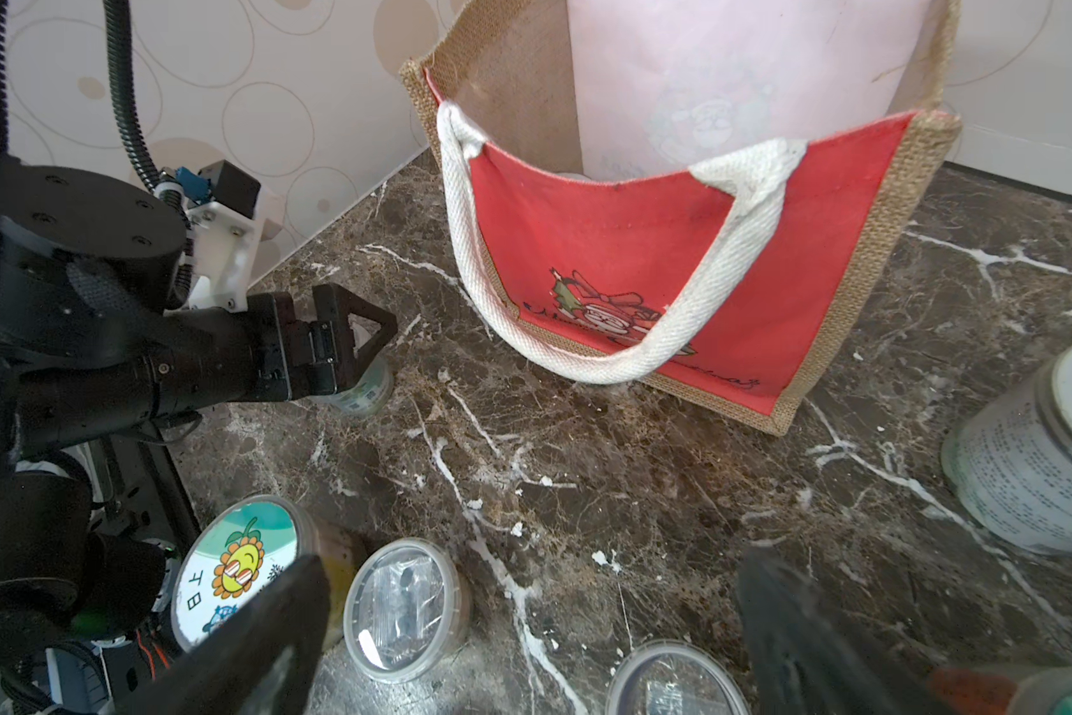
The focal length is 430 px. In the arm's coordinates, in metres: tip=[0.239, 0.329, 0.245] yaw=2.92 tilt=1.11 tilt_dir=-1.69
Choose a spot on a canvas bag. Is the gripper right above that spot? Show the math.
Canvas bag: at (684, 267)
Spot straight below the gripper: (604, 638)
Gap right in the image: about 0.059 m
Gap up in the image: about 0.123 m
Image right, in the arm's axes = (cos(yaw), sin(yaw)) = (cos(2.92), sin(2.92)) = (-0.976, 0.220)
Image up, in the arm's axes = (-sin(yaw), cos(yaw)) = (-0.220, -0.976)
Move = gap right * image right + gap up * image up = 0.059 * (-0.976, 0.220) + 0.123 * (-0.220, -0.976) = (-0.085, -0.107) m
New position = tip + move = (0.239, 0.329) + (-0.085, -0.107) = (0.154, 0.222) m
Distance to move = sqrt((-0.085)^2 + (-0.107)^2) = 0.137 m
Lined up (within 0.02 m)? 0.137 >= 0.02, so no
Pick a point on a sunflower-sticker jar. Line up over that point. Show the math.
Sunflower-sticker jar: at (241, 566)
Spot straight below the gripper: (604, 638)
Gap right in the image: about -0.211 m
Gap up in the image: about 0.029 m
Image right, in the arm's axes = (cos(yaw), sin(yaw)) = (cos(2.92), sin(2.92)) = (-0.976, 0.220)
Image up, in the arm's axes = (-sin(yaw), cos(yaw)) = (-0.220, -0.976)
Move = gap right * image right + gap up * image up = -0.211 * (-0.976, 0.220) + 0.029 * (-0.220, -0.976) = (0.200, -0.075) m
New position = tip + move = (0.239, 0.329) + (0.200, -0.075) = (0.439, 0.254) m
Distance to move = sqrt(0.200^2 + (-0.075)^2) = 0.214 m
Lined up before the move (within 0.02 m)? 0.214 >= 0.02, so no
